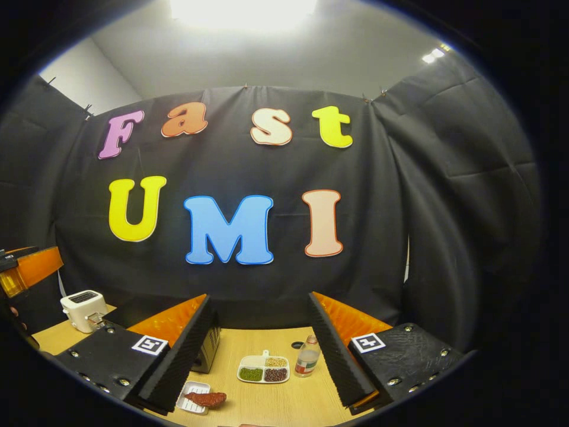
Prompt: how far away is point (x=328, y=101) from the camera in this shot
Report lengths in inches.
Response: 31.8 inches

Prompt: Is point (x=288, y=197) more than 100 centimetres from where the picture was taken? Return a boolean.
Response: false

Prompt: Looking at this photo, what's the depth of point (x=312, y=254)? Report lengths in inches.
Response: 29.0 inches

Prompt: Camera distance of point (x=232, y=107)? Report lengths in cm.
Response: 73.2 centimetres

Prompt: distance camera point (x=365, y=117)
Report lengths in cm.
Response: 81.6 centimetres

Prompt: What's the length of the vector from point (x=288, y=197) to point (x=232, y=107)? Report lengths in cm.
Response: 55.3 centimetres

